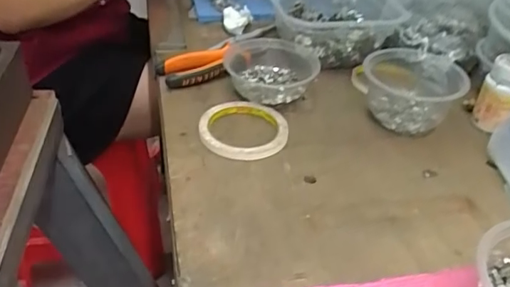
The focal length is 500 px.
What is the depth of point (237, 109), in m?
0.553
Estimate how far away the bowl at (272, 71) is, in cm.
63.2
